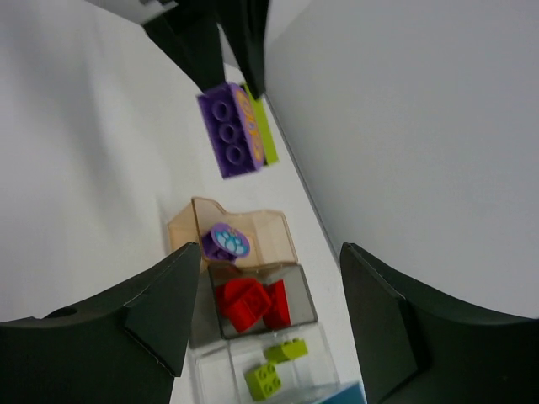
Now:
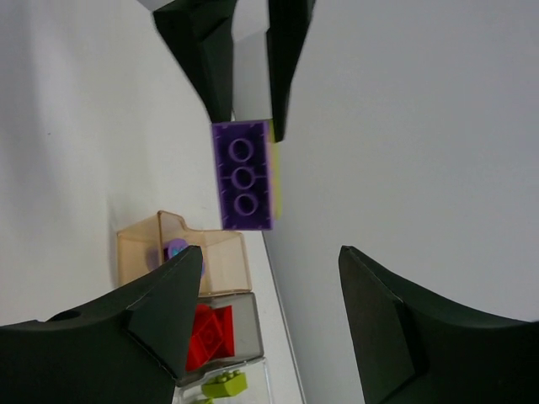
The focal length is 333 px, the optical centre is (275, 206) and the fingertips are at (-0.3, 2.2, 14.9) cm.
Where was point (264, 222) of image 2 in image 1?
[250, 166]
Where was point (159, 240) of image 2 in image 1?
[196, 227]
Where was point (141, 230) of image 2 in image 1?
[185, 219]
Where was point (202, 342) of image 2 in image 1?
[249, 307]
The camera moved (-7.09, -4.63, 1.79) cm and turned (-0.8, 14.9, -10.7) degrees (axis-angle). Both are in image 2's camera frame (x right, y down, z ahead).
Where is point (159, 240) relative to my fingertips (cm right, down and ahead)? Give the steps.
Same point in image 1: (196, 227)
Lens distortion: small
With the camera's turn undone = (196, 227) rotated by (0.8, -14.9, 10.7) degrees = (94, 199)
Disparity in x = 94 − 159 = -65 px
Pixels from centre = 94 − 275 = -181 px
Depth = (focal length × move right − pixels from centre × move ahead) ÷ disparity = (333 × (-7.09) − (-181) × 1.79) ÷ (-65) = (-2360.97 − (-323.99)) ÷ (-65) = -2036.98 ÷ (-65) = 31.3 cm
Right of the camera = (x − centre x) × depth ÷ focal length = (159 − 275) × 31.3 ÷ 333 = -10.9 cm
Down from the camera = (y − centre y) × depth ÷ focal length = (240 − 206) × 31.3 ÷ 333 = 3.2 cm
Offset = (right, down, depth) − fingertips = (-10.9, 3.2, 31.3) − (-0.3, 2.2, 14.9) = (-10.6, 1.0, 16.4) cm
Between the fingers? no
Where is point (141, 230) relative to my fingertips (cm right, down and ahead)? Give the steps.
Same point in image 1: (185, 219)
Lens distortion: small
With the camera's turn undone = (185, 219) rotated by (0.8, -14.9, 10.7) degrees = (83, 188)
Disparity in x = 83 − 141 = -58 px
Pixels from centre = 83 − 275 = -192 px
Depth = (focal length × move right − pixels from centre × move ahead) ÷ disparity = (333 × (-7.09) − (-192) × 1.79) ÷ (-58) = (-2360.97 − (-343.68)) ÷ (-58) = -2017.29 ÷ (-58) = 34.8 cm
Right of the camera = (x − centre x) × depth ÷ focal length = (141 − 275) × 34.8 ÷ 333 = -14.0 cm
Down from the camera = (y − centre y) × depth ÷ focal length = (230 − 206) × 34.8 ÷ 333 = 2.5 cm
Offset = (right, down, depth) − fingertips = (-14.0, 2.5, 34.8) − (-0.3, 2.2, 14.9) = (-13.7, 0.3, 19.9) cm
Between the fingers? no
